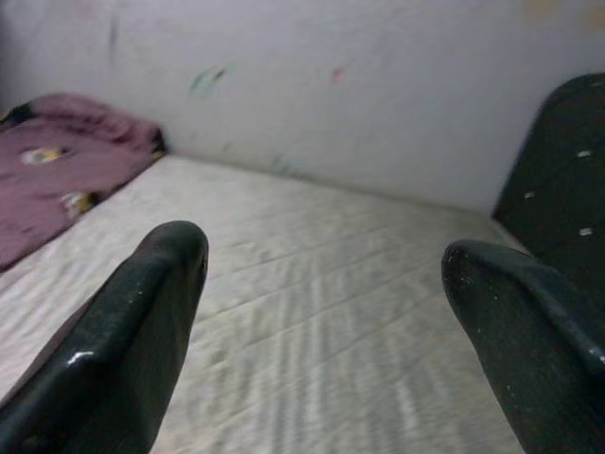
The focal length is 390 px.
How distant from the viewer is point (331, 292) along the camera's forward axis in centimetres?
80.4

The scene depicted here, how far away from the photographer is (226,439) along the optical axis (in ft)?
1.58

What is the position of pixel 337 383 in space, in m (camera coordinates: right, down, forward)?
(0.050, 0.241, 0.597)

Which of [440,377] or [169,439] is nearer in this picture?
[169,439]

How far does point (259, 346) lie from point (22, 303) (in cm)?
38.5

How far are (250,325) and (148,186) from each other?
1.959 ft

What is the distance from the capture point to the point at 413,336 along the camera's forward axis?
740 millimetres

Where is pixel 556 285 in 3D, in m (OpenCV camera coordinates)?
(0.045, 0.010, 0.069)

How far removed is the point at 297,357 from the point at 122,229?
50.5 cm

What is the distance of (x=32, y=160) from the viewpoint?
3.308 ft

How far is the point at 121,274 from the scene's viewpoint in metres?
0.07

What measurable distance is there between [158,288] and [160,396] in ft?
0.07

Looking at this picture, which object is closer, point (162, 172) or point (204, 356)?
point (204, 356)

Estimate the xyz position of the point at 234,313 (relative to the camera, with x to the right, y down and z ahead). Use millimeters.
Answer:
(-127, 153, 689)

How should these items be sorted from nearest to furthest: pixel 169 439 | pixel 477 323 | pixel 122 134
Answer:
1. pixel 477 323
2. pixel 169 439
3. pixel 122 134

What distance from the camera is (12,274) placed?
26.19 inches

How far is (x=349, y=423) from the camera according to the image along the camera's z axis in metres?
0.54

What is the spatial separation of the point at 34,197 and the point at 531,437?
1.03 meters

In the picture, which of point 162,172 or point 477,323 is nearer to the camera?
point 477,323

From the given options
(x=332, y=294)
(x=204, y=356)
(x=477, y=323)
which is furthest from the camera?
(x=332, y=294)

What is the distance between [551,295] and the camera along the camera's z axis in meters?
0.07

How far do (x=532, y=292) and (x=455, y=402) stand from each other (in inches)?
25.19

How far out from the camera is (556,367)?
0.206 feet
